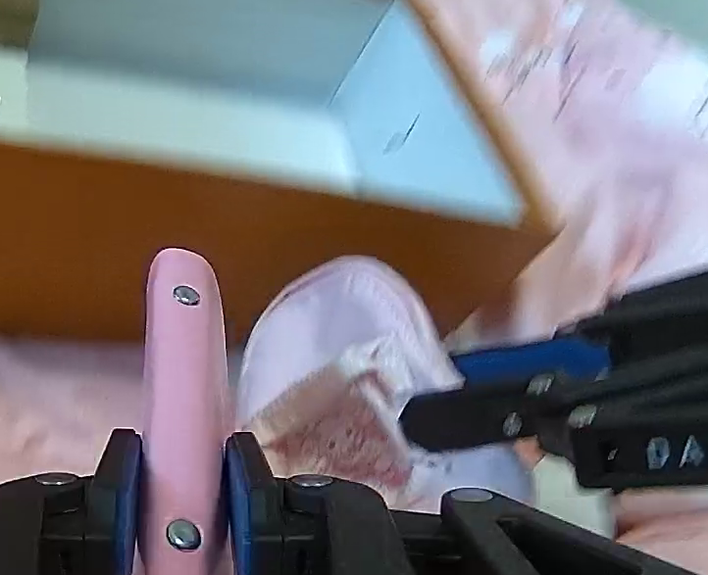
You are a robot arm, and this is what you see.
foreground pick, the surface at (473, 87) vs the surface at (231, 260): surface at (231, 260)
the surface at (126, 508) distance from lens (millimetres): 104
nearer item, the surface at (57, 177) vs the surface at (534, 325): surface at (57, 177)
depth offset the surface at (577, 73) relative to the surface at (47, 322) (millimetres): 432
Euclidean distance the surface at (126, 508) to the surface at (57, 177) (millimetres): 147
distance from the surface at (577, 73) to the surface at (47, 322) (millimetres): 607
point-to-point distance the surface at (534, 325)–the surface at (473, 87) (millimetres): 139
